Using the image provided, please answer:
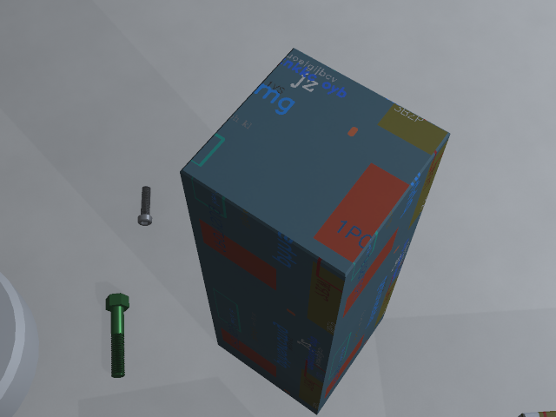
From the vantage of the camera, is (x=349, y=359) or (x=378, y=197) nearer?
(x=378, y=197)

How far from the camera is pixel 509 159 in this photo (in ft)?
1.64

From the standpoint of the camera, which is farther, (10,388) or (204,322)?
(204,322)

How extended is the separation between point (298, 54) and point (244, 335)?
160 millimetres

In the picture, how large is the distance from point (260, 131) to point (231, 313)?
124 mm

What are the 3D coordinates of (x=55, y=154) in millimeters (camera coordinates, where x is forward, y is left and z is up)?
(500, 154, 38)

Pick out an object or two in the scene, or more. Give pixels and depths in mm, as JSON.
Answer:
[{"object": "box", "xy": [307, 221], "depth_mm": 251}]

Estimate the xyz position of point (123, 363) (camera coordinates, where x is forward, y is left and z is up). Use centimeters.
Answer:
(42.1, 9.0, -9.0)

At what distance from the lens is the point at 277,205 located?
10.02 inches

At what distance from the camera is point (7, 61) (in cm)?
54.0

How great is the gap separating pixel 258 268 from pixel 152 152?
0.773 feet

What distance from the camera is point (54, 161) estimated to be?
498 mm

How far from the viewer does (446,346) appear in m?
0.43

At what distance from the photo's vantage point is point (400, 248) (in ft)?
1.08

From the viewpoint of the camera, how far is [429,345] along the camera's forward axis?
43.5 centimetres

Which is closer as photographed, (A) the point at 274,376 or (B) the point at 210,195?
(B) the point at 210,195

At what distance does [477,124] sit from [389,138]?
0.27 metres

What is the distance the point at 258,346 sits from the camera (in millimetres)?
378
